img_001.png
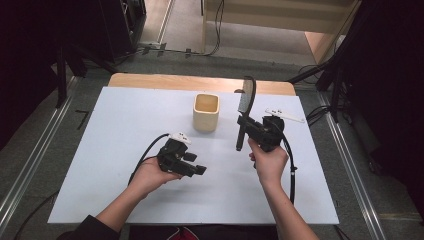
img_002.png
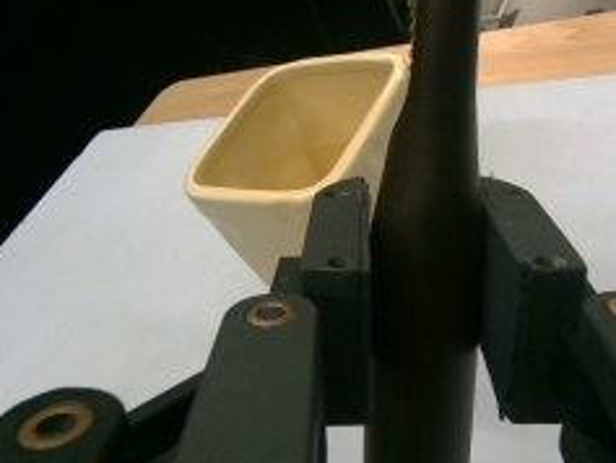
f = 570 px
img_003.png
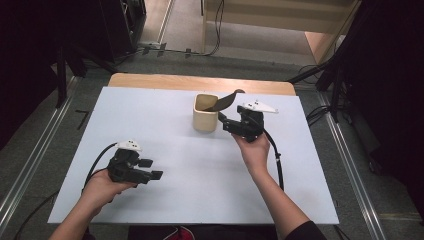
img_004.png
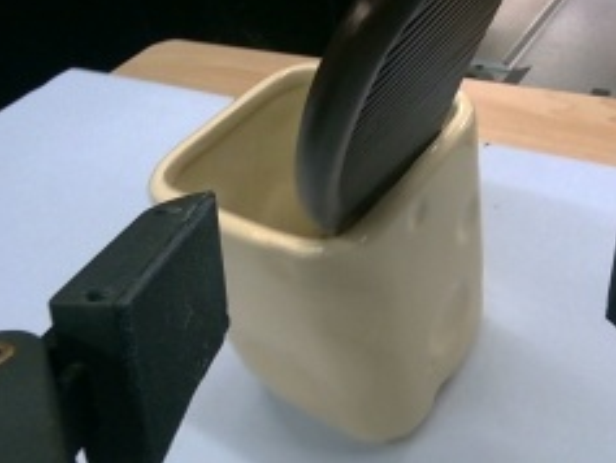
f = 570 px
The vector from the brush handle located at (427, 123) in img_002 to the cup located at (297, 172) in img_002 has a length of 8 inches.
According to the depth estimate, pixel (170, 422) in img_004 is 3 inches from the camera.
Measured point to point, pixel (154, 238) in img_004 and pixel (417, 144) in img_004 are 3 inches apart.
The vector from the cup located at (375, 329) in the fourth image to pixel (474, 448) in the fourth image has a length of 3 inches.
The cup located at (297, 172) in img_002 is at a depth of 11 inches.
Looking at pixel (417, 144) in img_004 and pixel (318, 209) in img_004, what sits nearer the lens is pixel (318, 209) in img_004.
